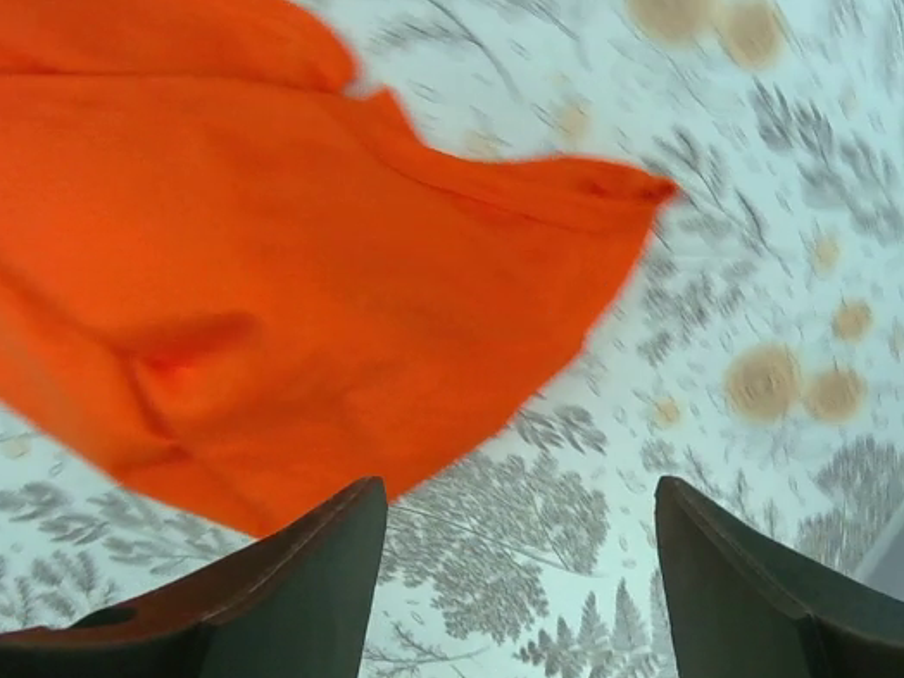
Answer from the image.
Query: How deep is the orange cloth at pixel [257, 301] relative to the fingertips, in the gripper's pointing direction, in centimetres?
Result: 12.4 cm
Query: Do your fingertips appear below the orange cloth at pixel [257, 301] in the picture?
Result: yes
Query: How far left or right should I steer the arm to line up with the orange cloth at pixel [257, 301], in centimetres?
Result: left: 10.6 cm
